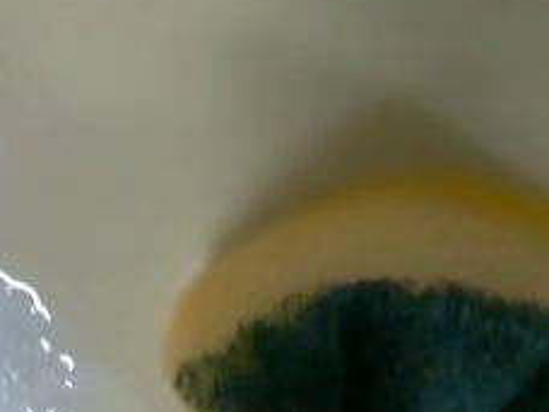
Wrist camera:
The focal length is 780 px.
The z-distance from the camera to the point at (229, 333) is 9.2cm.
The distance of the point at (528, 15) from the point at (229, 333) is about 5.0cm.
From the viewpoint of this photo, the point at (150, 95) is 8.8cm away.
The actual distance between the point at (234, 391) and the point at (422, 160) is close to 3.5cm.
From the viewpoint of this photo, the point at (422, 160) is 9.0cm away.
